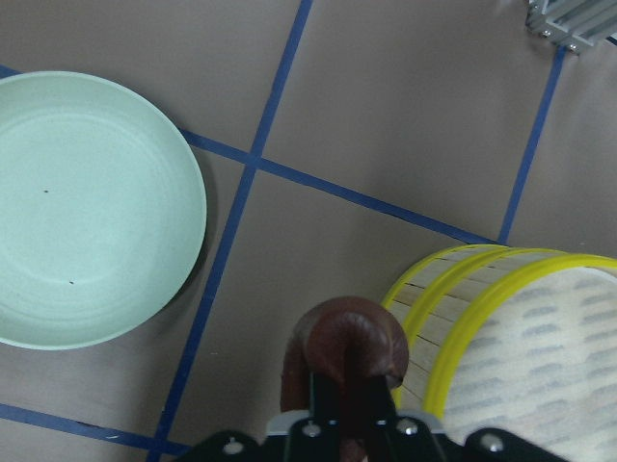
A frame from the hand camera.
Query: i need the depth for the point at (402, 293)
Give it in millimeters. Number only.
Result: 372
Query: Along the optical axis, what's the offset from the point at (383, 353) to the point at (411, 69), in millimeters? Number only.
Result: 250
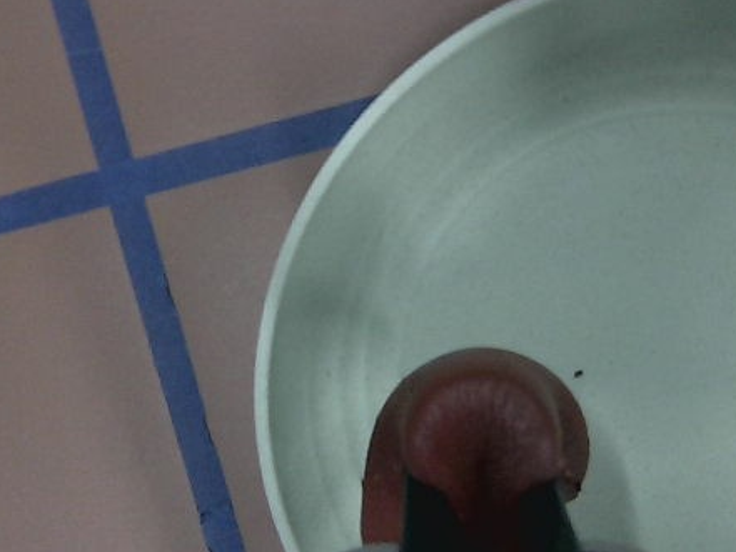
Query: i need the depth for the point at (354, 277)
Give it in millimeters. Number only.
Result: 188
Query: Along the optical axis, what's the offset from the point at (503, 441) to the point at (241, 222), in millimeters? Number only.
Result: 50
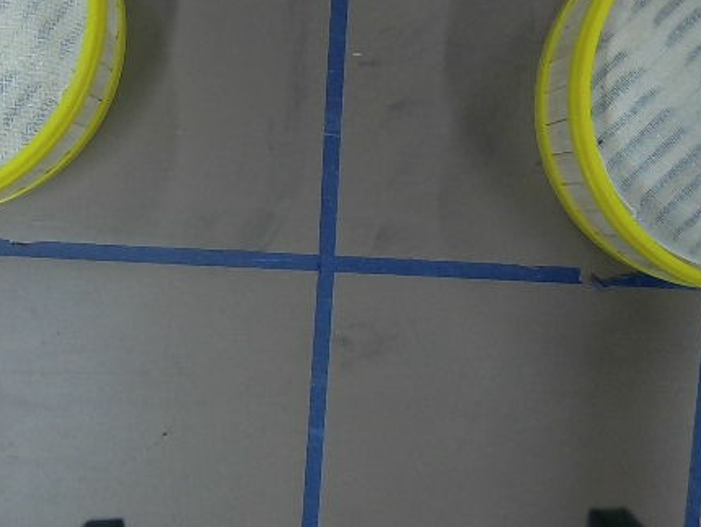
Query: i need the depth for the point at (618, 348)
Give it in millimeters. Number only.
Result: 470
